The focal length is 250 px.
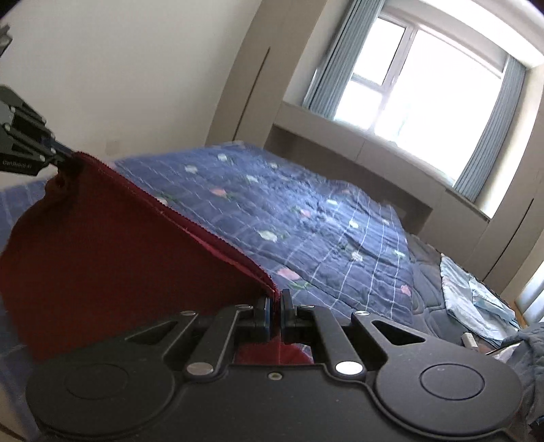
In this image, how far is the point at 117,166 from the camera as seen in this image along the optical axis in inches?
24.40

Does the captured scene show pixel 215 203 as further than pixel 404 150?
No

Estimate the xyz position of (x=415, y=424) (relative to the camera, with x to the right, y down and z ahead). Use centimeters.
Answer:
(2.7, 3.7, 3.3)

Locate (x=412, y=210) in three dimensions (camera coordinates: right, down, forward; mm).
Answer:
(1020, -174, 1705)

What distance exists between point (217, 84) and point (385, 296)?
6.405 feet

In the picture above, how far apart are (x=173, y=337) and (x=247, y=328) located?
0.103ft

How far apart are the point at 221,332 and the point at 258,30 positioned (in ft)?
7.368

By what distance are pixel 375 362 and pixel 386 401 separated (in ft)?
0.077

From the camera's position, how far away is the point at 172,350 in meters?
0.065

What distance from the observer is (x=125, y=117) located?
4.033 feet

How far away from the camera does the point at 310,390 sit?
1.94 inches

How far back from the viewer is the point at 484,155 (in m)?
1.562

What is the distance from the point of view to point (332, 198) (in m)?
1.092

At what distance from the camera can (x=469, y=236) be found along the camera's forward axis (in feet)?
4.853

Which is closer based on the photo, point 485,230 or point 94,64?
point 94,64

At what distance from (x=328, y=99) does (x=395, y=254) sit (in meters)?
1.736

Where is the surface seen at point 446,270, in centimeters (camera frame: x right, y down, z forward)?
(76.7, 16.4, 95.1)

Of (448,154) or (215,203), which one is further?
(448,154)

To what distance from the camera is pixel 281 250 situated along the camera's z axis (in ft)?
1.873

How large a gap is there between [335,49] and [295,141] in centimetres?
97.0

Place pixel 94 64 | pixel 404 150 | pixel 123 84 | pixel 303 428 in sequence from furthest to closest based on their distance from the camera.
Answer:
pixel 404 150 → pixel 123 84 → pixel 94 64 → pixel 303 428

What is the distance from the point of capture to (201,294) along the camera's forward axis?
157 millimetres

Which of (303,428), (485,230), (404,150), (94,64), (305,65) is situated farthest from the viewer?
(404,150)
